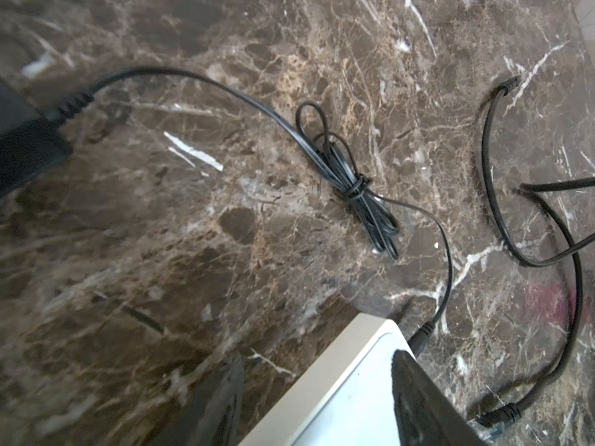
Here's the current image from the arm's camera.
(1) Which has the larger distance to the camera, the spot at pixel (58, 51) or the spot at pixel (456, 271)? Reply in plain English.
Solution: The spot at pixel (456, 271) is farther.
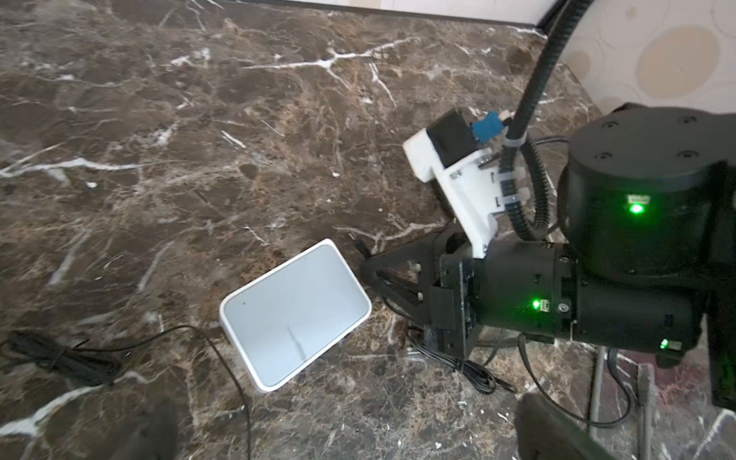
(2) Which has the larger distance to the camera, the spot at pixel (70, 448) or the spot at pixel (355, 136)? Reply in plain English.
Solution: The spot at pixel (355, 136) is farther.
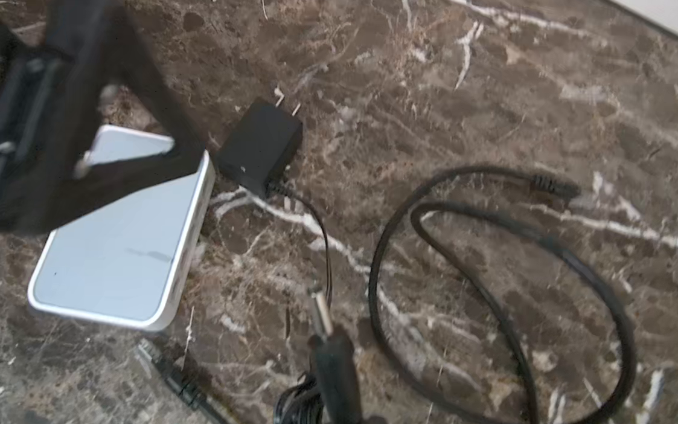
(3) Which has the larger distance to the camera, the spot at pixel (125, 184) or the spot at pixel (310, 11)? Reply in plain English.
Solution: The spot at pixel (310, 11) is farther.
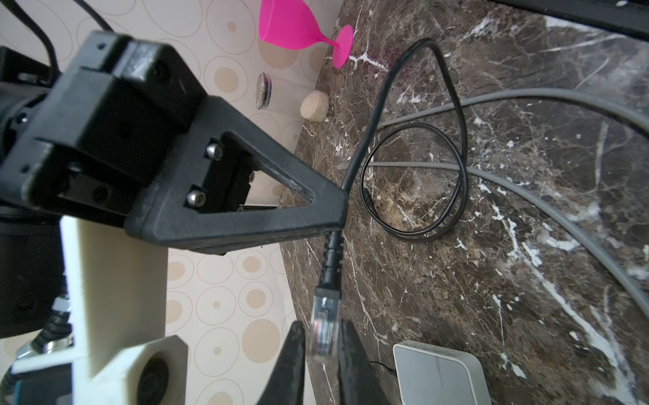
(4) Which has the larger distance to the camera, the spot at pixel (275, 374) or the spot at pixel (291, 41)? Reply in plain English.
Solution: The spot at pixel (291, 41) is farther.
